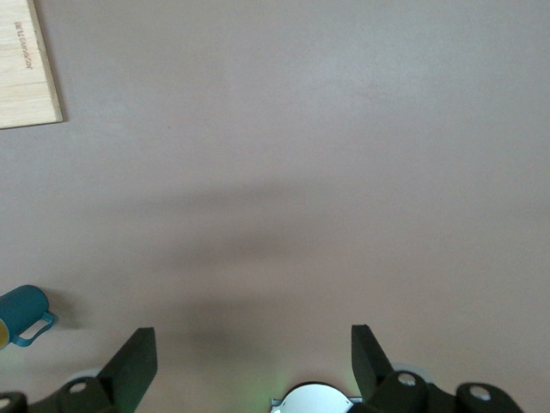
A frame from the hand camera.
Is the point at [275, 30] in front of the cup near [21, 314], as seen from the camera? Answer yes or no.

Yes

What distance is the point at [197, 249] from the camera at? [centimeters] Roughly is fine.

About 61 centimeters

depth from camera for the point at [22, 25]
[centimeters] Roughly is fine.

About 52 centimeters

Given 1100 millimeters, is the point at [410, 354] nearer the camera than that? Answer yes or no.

Yes

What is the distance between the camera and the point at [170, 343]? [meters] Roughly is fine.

About 0.66 meters

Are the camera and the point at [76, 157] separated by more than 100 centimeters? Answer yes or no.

No

